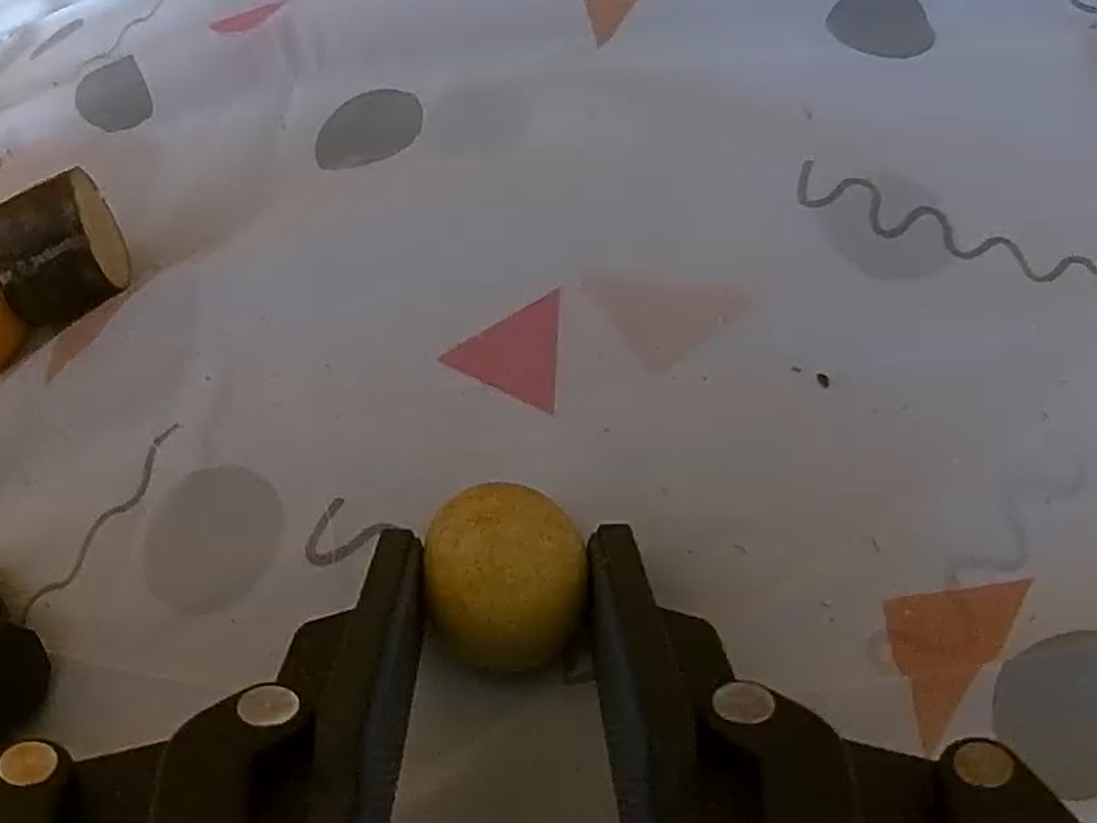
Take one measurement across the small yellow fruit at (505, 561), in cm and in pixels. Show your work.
True size ~ 2.9 cm
Opposite edges: (505, 483), (505, 676)
Apparent size = 676 - 483 = 193 px
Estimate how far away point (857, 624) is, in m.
0.106
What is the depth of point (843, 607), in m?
0.108
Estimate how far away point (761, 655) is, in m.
0.107
